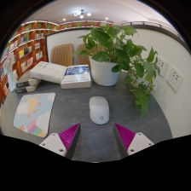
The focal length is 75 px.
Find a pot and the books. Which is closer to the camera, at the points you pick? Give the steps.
Pot: at (105, 72), depth ≈ 30.0 cm
Books: at (77, 77), depth ≈ 35.0 cm
Depths: 30.0 < 35.0
Closer to the camera: pot
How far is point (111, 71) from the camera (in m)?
0.294
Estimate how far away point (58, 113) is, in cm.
23.2
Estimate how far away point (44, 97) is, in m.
0.279
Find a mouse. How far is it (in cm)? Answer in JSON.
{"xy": [99, 109], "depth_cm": 21.8}
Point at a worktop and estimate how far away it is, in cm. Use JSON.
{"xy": [72, 115], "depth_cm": 23.4}
